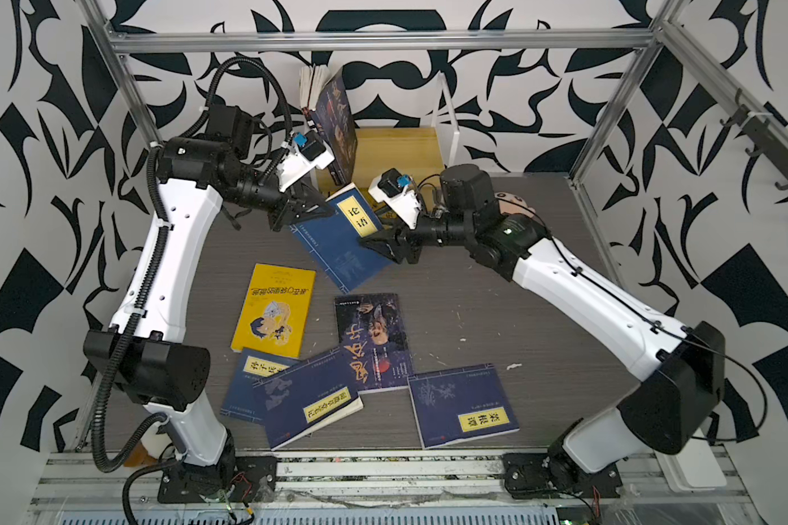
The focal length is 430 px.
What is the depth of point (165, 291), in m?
0.455
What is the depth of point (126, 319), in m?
0.443
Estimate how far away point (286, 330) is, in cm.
92.9
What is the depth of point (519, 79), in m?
1.060
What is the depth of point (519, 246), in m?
0.547
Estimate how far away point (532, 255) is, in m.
0.536
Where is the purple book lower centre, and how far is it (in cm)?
(373, 338), 91.3 cm
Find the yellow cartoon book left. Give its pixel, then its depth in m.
(274, 316), 0.946 m
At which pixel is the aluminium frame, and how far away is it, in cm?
(657, 35), 93.1 cm
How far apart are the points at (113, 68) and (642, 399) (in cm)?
115.3
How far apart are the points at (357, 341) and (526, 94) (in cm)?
74.5
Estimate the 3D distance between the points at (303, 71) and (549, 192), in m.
0.805
